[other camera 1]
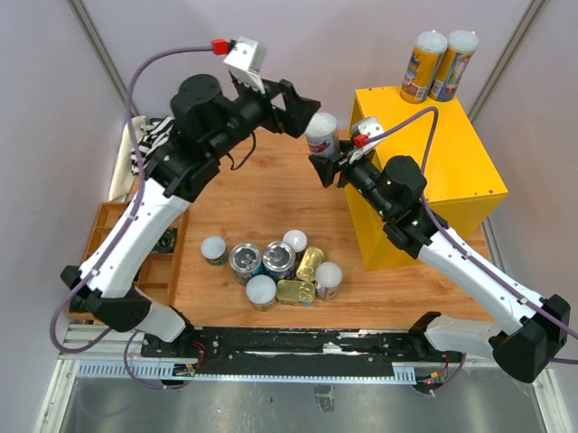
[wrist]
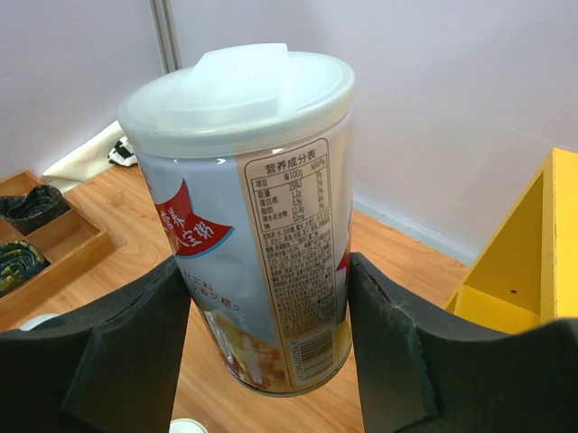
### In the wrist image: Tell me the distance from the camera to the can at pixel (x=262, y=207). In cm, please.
8.7 centimeters

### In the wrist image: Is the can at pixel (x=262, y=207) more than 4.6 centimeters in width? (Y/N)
Y

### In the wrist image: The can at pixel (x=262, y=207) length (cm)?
13.1 centimeters

